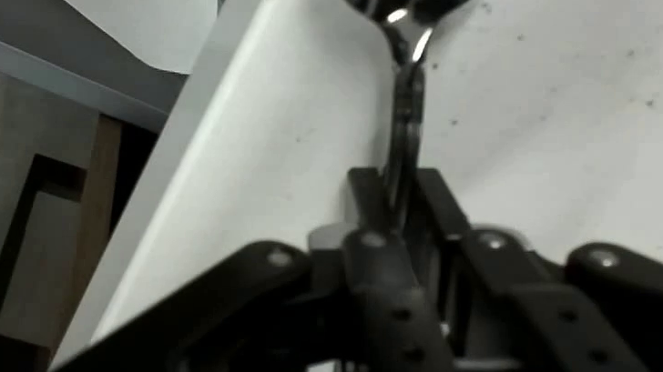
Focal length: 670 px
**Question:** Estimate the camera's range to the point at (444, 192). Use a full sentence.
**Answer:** Measured from the camera, the point at (444, 192) is 15.6 centimetres away.

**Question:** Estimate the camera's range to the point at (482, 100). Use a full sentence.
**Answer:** Measured from the camera, the point at (482, 100) is 17.2 centimetres away.

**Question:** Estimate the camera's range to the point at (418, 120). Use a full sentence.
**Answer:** Measured from the camera, the point at (418, 120) is 16.1 centimetres away.

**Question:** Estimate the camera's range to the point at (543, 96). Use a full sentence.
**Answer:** Measured from the camera, the point at (543, 96) is 17.5 centimetres away.

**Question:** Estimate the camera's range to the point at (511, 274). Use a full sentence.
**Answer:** Measured from the camera, the point at (511, 274) is 12.0 centimetres away.

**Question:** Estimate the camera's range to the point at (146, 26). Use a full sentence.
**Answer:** Measured from the camera, the point at (146, 26) is 54.9 centimetres away.

